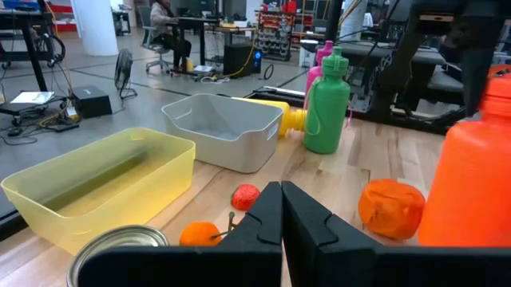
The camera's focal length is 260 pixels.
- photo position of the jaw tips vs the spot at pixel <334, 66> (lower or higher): lower
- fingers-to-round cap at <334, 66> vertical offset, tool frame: 3.3 cm up
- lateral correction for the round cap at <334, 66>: right
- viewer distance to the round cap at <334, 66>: 44.4 cm
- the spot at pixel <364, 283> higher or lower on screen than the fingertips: lower
